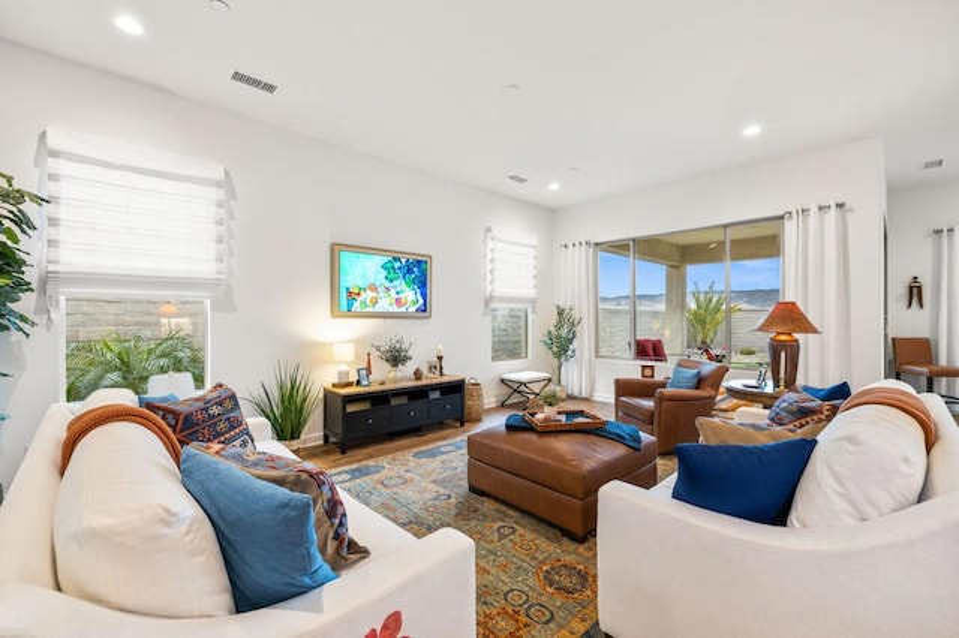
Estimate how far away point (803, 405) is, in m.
1.928
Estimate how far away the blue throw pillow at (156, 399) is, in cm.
211.9
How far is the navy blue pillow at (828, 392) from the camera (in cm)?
227.0
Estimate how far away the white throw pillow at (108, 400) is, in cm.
184.1
